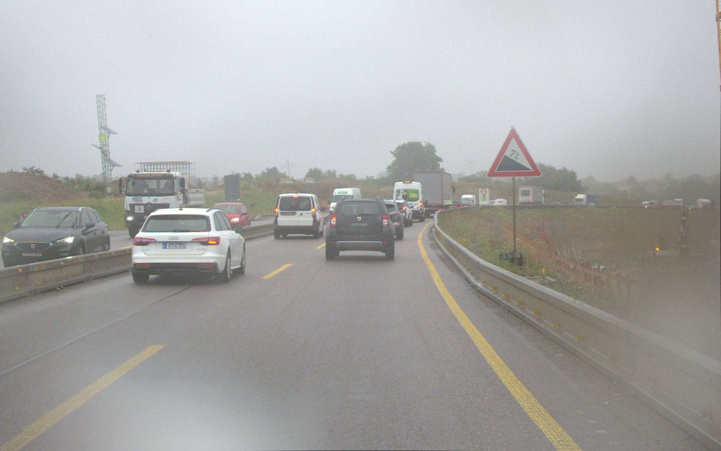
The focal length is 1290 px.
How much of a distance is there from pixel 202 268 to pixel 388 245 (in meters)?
10.6

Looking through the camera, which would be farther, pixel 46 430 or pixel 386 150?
pixel 386 150

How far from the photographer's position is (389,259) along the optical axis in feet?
107

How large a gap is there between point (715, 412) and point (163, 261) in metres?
15.8

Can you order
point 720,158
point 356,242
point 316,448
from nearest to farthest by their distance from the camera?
point 316,448 < point 720,158 < point 356,242

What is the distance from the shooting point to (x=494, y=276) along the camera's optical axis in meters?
22.2

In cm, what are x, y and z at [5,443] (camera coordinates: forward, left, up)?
(809, 221, -139)

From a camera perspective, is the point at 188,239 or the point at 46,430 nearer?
the point at 46,430

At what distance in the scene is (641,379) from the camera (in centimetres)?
1022

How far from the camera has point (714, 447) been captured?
775cm

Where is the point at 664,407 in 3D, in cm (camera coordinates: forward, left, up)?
(927, -221, -133)

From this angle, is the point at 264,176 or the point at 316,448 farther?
the point at 264,176

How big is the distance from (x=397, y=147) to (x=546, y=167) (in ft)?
10.3

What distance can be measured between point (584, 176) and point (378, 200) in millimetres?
4307

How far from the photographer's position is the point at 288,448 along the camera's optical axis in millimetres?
7971

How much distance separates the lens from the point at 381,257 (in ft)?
88.7

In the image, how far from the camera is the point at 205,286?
74.7 feet

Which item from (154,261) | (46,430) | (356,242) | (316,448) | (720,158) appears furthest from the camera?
(356,242)

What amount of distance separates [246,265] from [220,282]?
54 cm

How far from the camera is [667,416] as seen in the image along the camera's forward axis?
8999 mm

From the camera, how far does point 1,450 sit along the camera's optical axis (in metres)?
7.88

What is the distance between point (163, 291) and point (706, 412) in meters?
15.2

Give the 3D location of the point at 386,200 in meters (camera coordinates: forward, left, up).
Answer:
(27.15, -0.60, 0.43)
